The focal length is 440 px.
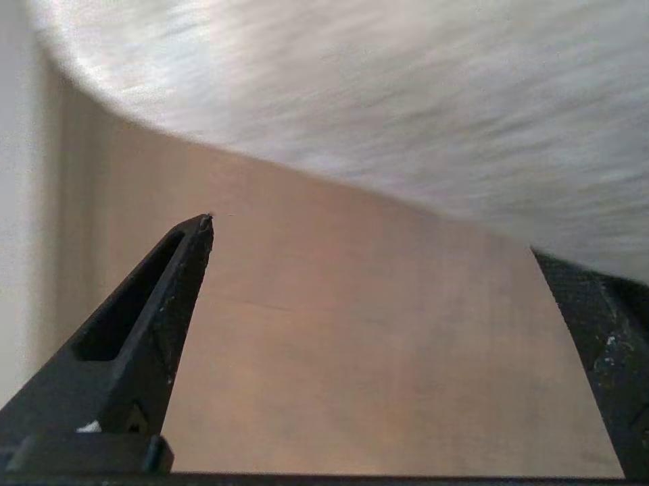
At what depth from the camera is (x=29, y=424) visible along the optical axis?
0.208 feet

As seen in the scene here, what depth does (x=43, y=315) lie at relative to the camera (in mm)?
533

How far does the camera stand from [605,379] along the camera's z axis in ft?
0.28

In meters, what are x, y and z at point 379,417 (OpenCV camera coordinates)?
(0.033, 0.103, 0.255)

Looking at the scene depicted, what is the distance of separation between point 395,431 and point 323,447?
6.5 cm

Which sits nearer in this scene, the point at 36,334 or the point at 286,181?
the point at 286,181

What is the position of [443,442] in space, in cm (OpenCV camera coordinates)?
(6.2, 10.4, 22.4)

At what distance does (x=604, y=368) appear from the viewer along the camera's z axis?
0.09 metres

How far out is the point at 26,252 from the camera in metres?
0.52

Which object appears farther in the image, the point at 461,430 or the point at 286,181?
the point at 286,181

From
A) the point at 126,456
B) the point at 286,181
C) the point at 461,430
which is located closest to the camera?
the point at 126,456

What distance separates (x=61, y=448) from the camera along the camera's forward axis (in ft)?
0.19

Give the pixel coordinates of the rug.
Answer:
(447, 101)

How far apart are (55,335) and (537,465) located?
551 mm

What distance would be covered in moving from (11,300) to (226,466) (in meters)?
0.34

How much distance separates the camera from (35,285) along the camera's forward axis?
52.9 cm

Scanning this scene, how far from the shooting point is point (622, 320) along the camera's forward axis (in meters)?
0.08

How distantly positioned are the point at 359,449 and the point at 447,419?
0.07m
